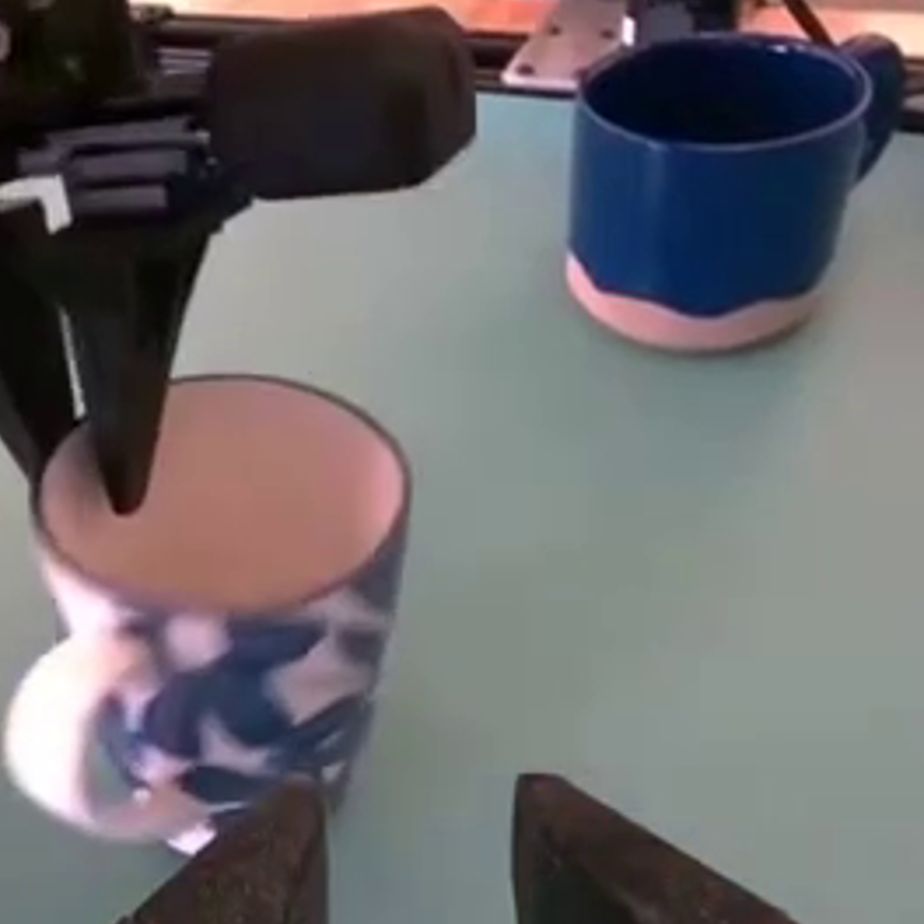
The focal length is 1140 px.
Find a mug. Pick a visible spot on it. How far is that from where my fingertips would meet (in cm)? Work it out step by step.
Where the fingertips would meet: at (423, 822), depth ≈ 11.0 cm
Mug: at (701, 229), depth ≈ 40.9 cm
Ahead = object depth − fingertip depth = 40.9 − 11.0 = 29.9 cm
Right of the fingertips ≈ 12.9 cm
Down from the fingertips ≈ -16.2 cm
Straight-line distance = √(ahead² + right² + down²) = √(29.9² + 12.9² + (-16.2)²) = 36.4 cm
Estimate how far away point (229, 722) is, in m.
0.256
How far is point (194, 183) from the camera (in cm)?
21.5
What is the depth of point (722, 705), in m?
0.332
